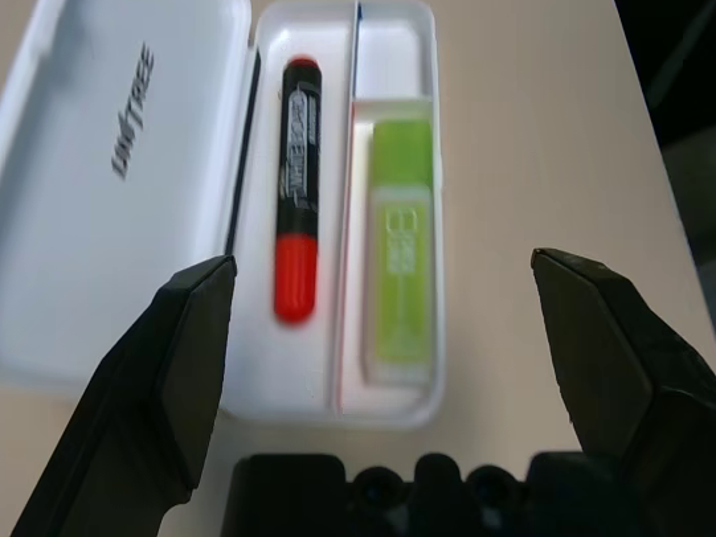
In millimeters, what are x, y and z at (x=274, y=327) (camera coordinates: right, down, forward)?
(-32, 22, 201)

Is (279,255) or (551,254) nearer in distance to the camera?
(551,254)

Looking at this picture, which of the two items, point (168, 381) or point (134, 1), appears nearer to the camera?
point (168, 381)

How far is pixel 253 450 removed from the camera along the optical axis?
0.616 ft

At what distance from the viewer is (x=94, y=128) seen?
165mm

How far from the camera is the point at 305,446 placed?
188 millimetres

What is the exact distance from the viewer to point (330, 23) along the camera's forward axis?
26.3 cm

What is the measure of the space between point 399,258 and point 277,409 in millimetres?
73

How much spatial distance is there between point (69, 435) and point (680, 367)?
0.088 metres

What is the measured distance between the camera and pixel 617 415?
0.087 m

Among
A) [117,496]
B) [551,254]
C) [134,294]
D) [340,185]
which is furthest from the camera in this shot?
[340,185]

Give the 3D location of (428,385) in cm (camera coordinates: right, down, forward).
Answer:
(2.5, 4.2, 19.3)

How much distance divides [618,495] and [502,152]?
191mm

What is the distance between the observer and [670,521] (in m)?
0.077

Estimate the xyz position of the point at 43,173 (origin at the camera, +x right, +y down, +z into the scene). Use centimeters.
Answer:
(-9.0, -2.7, 14.6)

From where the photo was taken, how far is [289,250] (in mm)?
202

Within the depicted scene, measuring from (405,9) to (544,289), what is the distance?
0.205 m

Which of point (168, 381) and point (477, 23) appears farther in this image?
point (477, 23)

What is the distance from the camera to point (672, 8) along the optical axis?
816mm

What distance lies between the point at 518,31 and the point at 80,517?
27.2cm

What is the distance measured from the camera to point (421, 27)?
0.859 feet

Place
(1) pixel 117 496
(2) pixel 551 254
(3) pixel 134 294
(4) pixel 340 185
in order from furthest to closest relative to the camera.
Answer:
(4) pixel 340 185, (3) pixel 134 294, (2) pixel 551 254, (1) pixel 117 496

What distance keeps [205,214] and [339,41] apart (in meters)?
0.117
